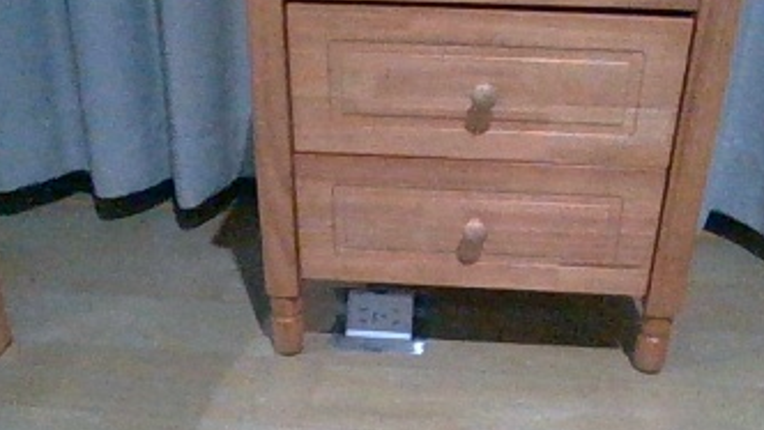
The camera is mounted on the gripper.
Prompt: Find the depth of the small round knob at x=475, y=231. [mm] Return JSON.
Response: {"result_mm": 936}

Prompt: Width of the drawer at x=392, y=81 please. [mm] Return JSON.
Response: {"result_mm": 139}

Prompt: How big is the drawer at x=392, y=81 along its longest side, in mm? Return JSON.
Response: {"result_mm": 364}

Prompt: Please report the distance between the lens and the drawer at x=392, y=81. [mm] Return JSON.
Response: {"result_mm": 866}

